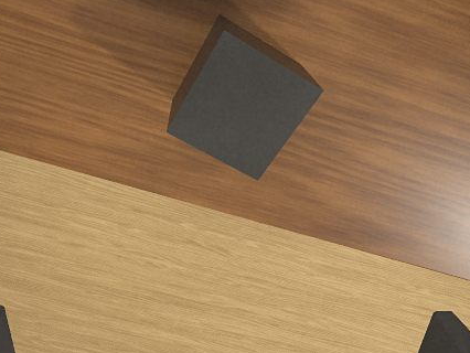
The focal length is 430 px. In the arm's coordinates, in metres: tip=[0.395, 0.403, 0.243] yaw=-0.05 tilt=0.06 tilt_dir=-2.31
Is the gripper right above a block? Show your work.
Block: at (241, 99)
Spot straight below the gripper: (207, 125)
Gap right in the image ~ 0.013 m
Gap up in the image ~ 0.030 m
Image right, in the arm's axes = (cos(yaw), sin(yaw)) = (cos(-0.05), sin(-0.05)) = (0.999, -0.050)
Image up, in the arm's axes = (-sin(yaw), cos(yaw)) = (0.050, 0.999)
Move = gap right * image right + gap up * image up = 0.013 * (0.999, -0.050) + 0.030 * (0.050, 0.999) = (0.014, 0.029) m
Goal = tip + move = (0.395, 0.403) + (0.014, 0.029) = (0.409, 0.432) m
Distance to move = sqrt(0.014**2 + 0.029**2) = 0.032 m
Lined up (within 0.02 m)? 0.032 >= 0.02, so no
